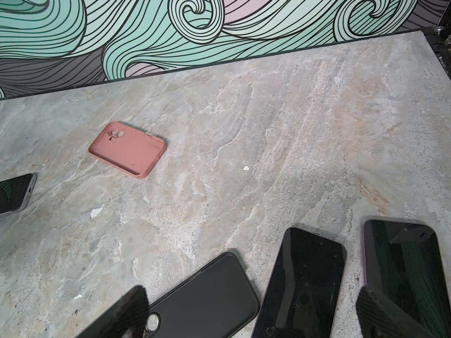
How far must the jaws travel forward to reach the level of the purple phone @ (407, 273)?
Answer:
I'd say 0.088 metres.
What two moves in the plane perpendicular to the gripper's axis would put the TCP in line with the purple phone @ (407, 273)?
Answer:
The gripper should go 0.160 metres to the right and 0.093 metres down.
